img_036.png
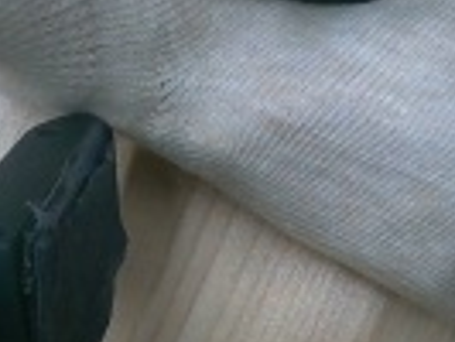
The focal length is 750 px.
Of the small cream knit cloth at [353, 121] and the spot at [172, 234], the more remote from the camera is the spot at [172, 234].
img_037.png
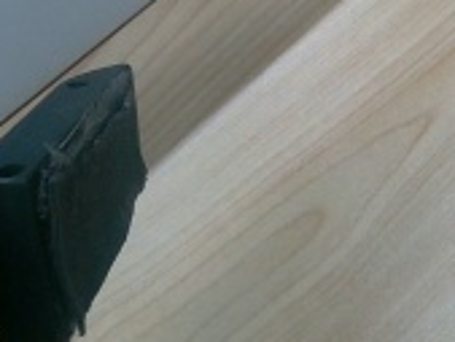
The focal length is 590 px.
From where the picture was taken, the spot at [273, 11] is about 0.200m away.
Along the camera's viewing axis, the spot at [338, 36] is 0.196m out.
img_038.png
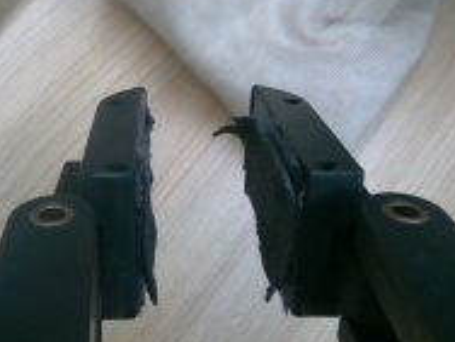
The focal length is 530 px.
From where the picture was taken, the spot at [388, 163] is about 0.172m away.
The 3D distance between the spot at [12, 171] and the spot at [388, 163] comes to 0.114m.
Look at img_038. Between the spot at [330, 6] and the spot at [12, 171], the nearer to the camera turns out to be the spot at [12, 171].
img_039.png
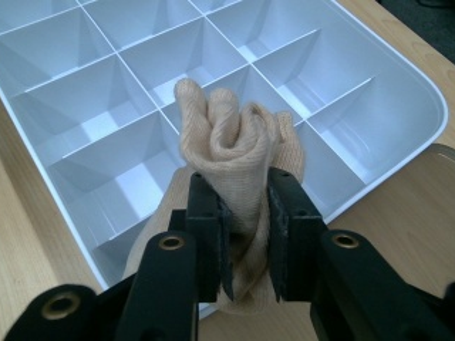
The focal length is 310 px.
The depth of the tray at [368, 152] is 0.273m.
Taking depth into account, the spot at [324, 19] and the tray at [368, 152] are 0.117m apart.
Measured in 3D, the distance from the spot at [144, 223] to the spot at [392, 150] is 0.199m.
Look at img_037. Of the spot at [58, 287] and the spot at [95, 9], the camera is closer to the spot at [58, 287].
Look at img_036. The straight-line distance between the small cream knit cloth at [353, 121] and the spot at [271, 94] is 0.010m.
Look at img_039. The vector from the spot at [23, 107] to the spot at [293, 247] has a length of 0.216m.
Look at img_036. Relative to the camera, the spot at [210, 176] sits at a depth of 0.094m.
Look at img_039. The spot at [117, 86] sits 0.249m from the camera.
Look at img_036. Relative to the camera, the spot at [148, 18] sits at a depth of 0.084m.
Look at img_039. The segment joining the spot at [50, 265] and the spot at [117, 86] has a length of 0.145m.
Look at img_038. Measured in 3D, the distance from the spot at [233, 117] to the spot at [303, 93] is 0.021m.
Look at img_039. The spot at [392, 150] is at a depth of 0.250m.
